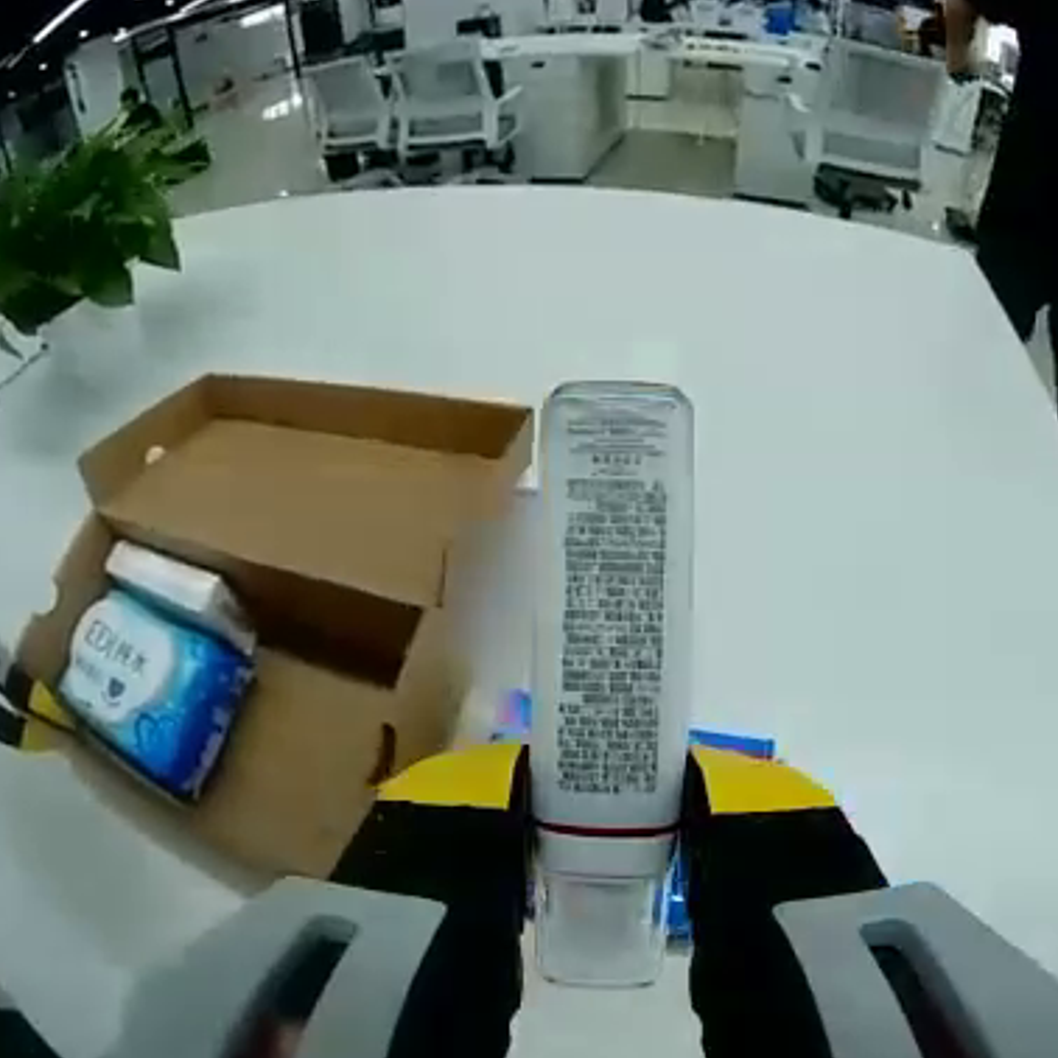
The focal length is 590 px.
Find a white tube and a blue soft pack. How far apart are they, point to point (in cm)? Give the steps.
White tube: pixel (614, 617), depth ~ 9.8 cm
Blue soft pack: pixel (160, 687), depth ~ 26.4 cm
Offset across the image ~ 26.9 cm
Depth offset = 26.4 - 9.8 = 16.6 cm
Distance = sqrt(offset across the image**2 + depth offset**2) = sqrt(26.9**2 + 16.6**2) = 31.6 cm
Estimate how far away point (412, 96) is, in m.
2.37
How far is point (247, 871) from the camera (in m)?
0.25
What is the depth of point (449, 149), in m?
2.45
